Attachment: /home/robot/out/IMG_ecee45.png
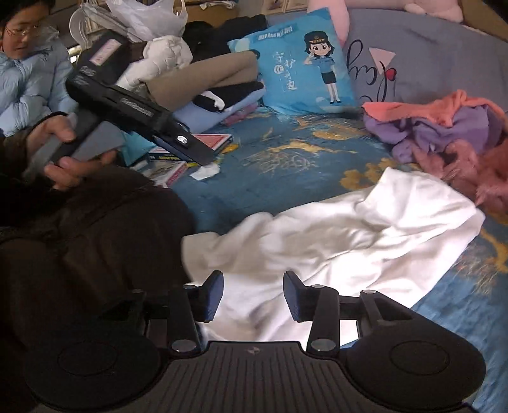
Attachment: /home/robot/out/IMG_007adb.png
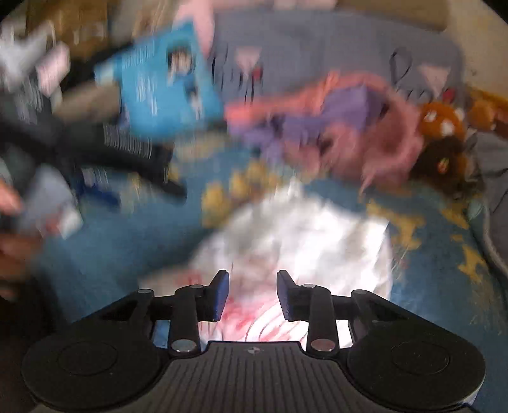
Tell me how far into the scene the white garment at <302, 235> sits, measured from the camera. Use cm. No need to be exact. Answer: around 22 centimetres
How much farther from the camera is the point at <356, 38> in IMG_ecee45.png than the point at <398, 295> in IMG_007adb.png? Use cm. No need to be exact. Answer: 41 centimetres
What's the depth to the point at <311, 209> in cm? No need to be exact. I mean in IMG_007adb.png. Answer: around 24 centimetres
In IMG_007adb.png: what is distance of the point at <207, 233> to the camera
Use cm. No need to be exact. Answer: around 27 centimetres
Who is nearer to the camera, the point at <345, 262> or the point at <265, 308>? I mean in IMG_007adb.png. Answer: the point at <265, 308>
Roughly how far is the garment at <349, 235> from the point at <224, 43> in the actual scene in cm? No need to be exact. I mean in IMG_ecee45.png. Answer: around 92 centimetres
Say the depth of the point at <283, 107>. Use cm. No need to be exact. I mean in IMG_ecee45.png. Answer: around 72 centimetres
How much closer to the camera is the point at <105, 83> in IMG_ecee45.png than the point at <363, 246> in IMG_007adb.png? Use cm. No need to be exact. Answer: 6 centimetres
